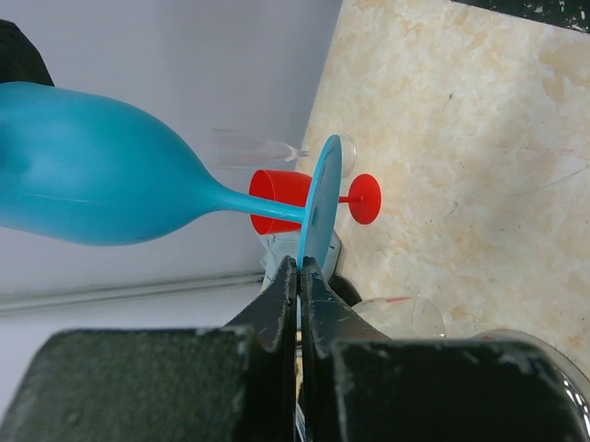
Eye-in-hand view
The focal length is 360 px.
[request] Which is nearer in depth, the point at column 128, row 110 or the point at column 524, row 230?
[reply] the point at column 128, row 110
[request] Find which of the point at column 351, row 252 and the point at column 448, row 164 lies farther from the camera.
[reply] the point at column 351, row 252
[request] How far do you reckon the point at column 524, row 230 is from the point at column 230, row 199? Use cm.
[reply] about 29.2 centimeters
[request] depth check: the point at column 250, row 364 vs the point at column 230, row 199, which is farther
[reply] the point at column 230, row 199
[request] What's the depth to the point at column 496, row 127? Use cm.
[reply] about 35.1 centimeters
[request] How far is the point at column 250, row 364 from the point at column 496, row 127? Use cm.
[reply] about 38.6 centimeters
